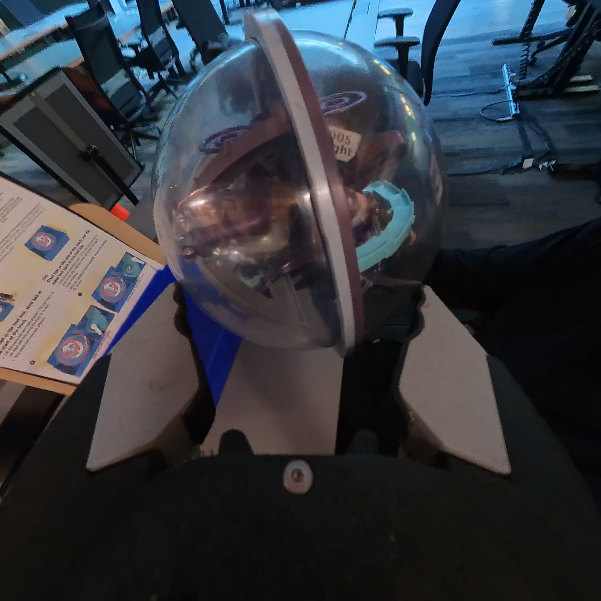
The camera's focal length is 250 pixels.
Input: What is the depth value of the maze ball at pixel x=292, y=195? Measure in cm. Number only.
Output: 8.3
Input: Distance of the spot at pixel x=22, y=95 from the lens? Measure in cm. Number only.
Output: 63.8
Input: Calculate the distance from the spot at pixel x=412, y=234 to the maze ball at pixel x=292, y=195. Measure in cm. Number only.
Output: 5.1
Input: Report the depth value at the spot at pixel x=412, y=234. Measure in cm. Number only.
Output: 10.0
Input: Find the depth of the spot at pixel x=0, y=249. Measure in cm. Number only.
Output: 41.2
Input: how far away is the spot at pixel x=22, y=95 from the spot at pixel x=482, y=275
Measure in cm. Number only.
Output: 115.0
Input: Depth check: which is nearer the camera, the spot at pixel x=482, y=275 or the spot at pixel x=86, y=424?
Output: spot at pixel x=86, y=424
